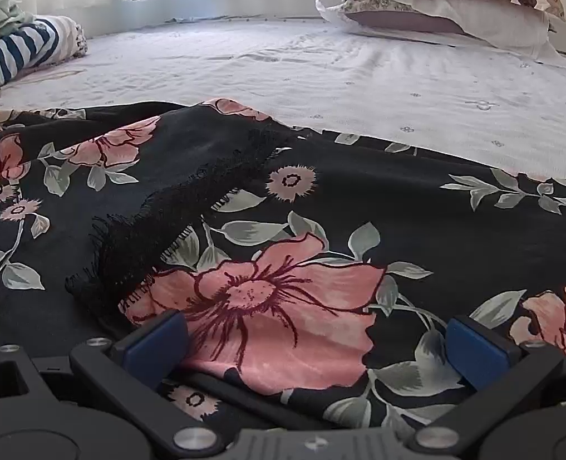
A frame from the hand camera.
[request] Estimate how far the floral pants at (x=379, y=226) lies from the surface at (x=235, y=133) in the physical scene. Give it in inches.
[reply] Straight line: 5.0 inches.
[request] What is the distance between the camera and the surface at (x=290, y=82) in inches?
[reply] It's roughly 20.1 inches from the lens.
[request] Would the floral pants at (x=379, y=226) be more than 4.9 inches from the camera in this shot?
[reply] yes
